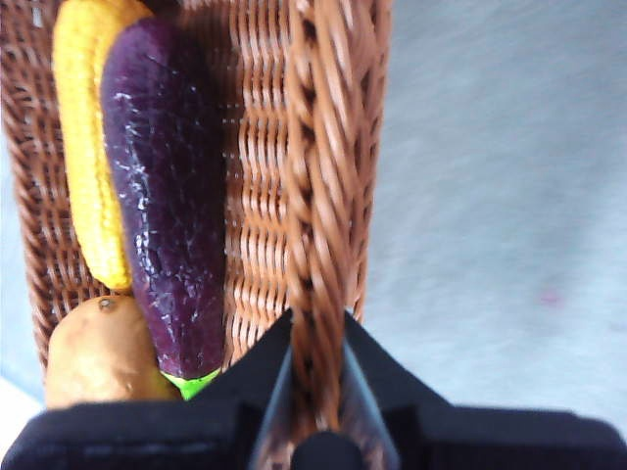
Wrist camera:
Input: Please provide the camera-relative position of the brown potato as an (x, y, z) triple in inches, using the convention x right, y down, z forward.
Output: (-3.7, 2.0, 7.5)
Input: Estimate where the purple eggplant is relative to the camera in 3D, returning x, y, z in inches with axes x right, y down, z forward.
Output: (-2.3, -1.5, 6.4)
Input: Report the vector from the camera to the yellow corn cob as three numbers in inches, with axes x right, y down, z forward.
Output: (-3.6, -3.2, 6.9)
